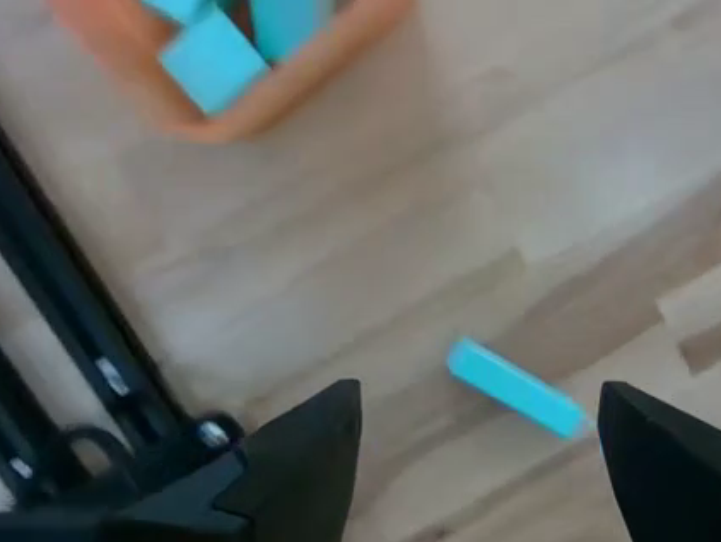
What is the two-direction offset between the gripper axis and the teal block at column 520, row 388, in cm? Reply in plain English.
To center the teal block at column 520, row 388 on the tool axis, the gripper moves 2.4 cm right and 5.7 cm down.
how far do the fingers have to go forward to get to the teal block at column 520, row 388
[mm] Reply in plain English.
Depth-wise, along the approach, the teal block at column 520, row 388 lies in front of the fingers by 118 mm.
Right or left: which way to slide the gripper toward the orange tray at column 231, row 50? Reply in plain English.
Horizontally, the orange tray at column 231, row 50 is offset from the gripper to the left.
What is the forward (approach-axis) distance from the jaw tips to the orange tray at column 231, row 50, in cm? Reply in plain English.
The fingertips would draw level with the orange tray at column 231, row 50 after a forward move of 13.4 cm.
